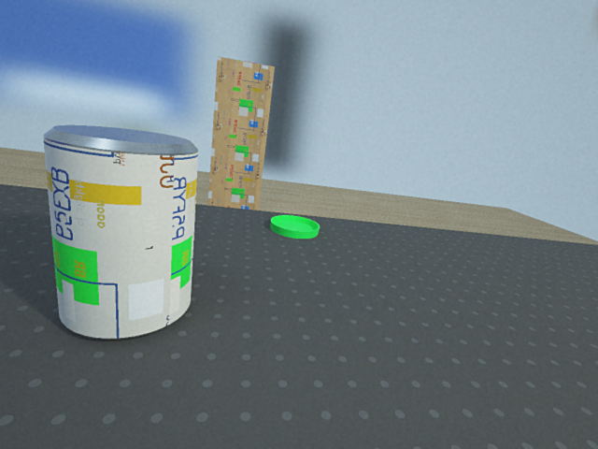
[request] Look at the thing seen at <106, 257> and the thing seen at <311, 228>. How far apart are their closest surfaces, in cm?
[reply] 16.1
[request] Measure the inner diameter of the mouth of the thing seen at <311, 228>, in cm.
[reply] 5.9
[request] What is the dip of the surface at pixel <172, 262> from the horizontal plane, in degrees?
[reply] 90
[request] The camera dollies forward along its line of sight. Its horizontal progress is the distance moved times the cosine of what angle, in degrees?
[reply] 18
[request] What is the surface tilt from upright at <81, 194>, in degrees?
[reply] 0
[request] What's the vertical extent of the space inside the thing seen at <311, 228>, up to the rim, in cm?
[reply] 0.7
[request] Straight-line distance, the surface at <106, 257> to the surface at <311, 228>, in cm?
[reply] 28.0
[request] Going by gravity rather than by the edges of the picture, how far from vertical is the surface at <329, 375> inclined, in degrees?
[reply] 90
